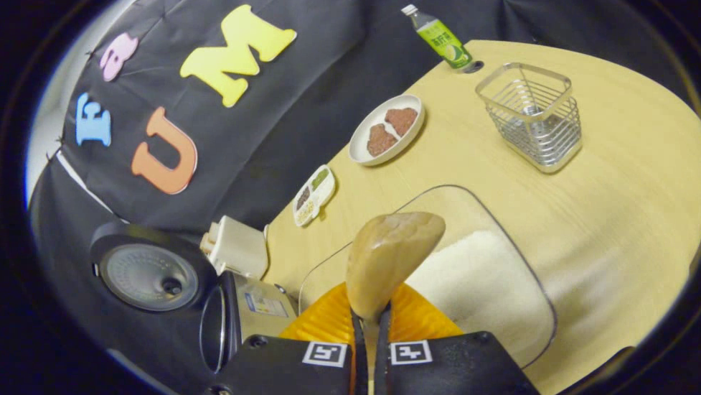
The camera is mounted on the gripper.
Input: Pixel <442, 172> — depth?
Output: 33 centimetres
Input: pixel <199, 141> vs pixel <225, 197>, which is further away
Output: Pixel <225, 197>
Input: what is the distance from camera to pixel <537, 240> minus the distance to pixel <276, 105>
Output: -48 centimetres
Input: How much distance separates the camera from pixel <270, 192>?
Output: 81 centimetres
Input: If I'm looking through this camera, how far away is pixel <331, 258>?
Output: 42 centimetres
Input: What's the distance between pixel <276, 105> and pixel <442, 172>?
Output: 57 centimetres
